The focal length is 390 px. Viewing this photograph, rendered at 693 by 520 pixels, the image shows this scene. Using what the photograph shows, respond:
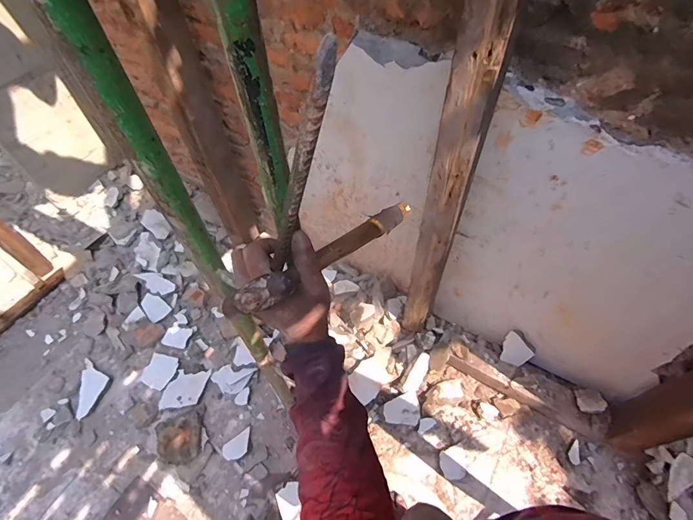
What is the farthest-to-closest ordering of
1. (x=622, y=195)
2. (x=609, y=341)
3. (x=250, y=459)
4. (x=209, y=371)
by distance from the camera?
(x=209, y=371)
(x=250, y=459)
(x=609, y=341)
(x=622, y=195)

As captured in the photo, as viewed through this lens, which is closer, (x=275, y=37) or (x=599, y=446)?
(x=275, y=37)

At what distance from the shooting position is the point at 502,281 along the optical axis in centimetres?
118.6

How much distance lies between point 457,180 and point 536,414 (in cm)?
97.1

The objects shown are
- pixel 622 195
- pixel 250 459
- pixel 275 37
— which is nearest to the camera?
pixel 622 195

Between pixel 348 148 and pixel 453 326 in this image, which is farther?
pixel 453 326

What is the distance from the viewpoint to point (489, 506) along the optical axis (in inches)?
47.53

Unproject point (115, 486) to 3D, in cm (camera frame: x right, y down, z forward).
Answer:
(-75.1, 73.6, 125.9)

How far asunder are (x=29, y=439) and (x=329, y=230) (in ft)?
4.147

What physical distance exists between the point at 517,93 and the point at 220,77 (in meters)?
0.893

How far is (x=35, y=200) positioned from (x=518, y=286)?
217.5cm

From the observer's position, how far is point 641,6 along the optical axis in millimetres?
590

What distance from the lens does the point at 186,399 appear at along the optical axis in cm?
138.0

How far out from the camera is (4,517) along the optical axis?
47.50 inches

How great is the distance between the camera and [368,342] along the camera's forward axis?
1443 mm

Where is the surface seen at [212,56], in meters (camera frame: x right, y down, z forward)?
(-0.397, -0.604, 1.151)

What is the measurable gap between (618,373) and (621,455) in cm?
26.8

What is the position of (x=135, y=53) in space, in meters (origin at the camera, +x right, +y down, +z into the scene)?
(-0.738, -0.723, 1.355)

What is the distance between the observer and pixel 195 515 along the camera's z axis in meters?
1.203

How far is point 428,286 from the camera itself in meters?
1.160

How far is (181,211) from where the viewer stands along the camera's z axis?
1.612ft

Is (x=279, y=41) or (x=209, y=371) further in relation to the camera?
(x=209, y=371)

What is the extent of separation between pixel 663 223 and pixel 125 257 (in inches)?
73.39
